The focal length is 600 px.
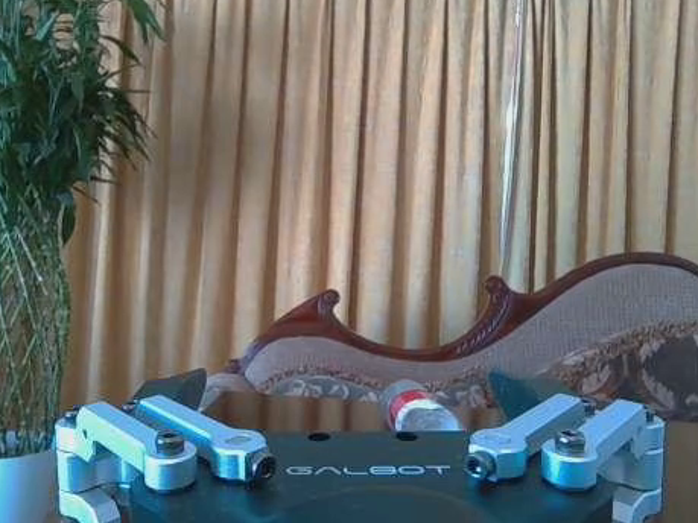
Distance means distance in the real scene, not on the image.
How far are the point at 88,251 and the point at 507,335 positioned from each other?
70.51 inches

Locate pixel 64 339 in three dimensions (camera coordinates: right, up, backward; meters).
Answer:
(-0.962, -0.265, -1.982)

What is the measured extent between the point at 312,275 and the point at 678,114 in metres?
1.719

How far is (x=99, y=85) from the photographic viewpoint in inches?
76.35

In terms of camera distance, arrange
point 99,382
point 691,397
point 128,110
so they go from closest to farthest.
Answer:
1. point 691,397
2. point 128,110
3. point 99,382

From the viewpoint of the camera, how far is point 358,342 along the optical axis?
6.672ft

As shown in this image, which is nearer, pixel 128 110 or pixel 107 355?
pixel 128 110

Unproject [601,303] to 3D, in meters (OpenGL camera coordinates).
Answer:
(0.824, -0.136, -2.002)

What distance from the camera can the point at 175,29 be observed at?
2.580 meters

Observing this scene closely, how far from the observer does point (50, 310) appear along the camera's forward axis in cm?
195.1

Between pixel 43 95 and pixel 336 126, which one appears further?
pixel 336 126

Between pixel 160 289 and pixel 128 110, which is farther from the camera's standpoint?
pixel 160 289

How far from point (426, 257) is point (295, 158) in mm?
708

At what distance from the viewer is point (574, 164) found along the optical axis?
260.0cm

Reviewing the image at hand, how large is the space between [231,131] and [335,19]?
26.40 inches

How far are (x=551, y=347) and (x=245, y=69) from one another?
169.2 cm

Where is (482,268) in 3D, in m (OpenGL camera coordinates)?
(0.565, -0.027, -2.572)

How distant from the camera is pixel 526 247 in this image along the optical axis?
8.436ft

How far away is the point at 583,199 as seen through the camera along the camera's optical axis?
103.67 inches

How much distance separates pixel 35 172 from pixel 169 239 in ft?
2.569

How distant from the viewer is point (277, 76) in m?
2.589

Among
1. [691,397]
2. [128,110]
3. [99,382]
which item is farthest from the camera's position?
[99,382]

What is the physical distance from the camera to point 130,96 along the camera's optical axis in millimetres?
2562
